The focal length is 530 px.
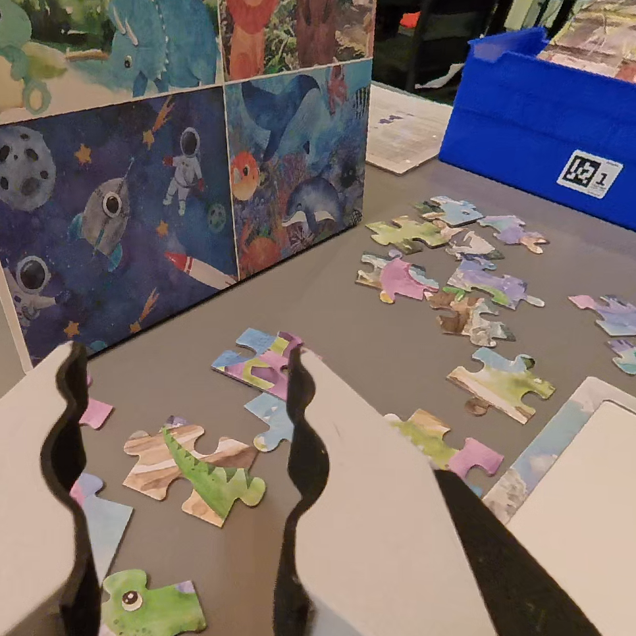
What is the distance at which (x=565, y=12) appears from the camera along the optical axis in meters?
4.694

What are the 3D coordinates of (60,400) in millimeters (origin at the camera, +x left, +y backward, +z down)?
(53, -98, 17)

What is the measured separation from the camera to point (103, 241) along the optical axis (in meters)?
0.250

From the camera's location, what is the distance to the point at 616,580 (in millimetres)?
232

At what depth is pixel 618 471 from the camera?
11.41 inches

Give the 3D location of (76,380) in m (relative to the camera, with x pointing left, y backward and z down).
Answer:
(0.055, -0.111, 0.014)

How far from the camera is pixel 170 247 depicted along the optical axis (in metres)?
0.290

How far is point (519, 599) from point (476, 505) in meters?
0.018

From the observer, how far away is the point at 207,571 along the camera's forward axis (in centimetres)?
18.2

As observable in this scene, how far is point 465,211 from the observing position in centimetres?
52.5

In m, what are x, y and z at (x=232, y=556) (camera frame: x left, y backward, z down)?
(0.034, -0.190, 0.092)

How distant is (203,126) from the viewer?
11.65 inches

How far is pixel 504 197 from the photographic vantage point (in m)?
0.578
